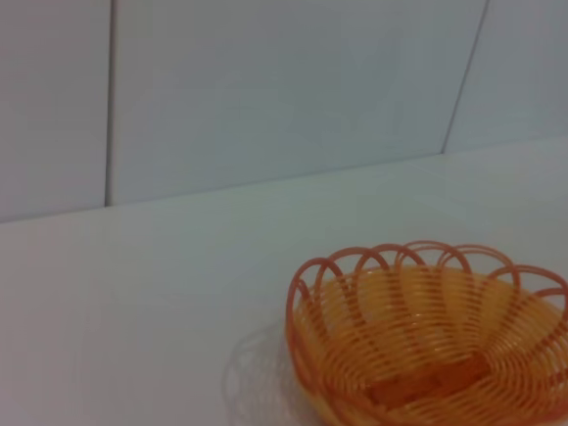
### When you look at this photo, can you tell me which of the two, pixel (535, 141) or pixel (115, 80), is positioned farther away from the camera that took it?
pixel (535, 141)

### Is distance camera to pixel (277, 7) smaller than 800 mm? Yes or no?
yes

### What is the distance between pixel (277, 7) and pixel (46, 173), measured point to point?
approx. 203 mm

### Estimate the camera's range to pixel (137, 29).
approx. 385 mm

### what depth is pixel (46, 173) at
approx. 398 mm

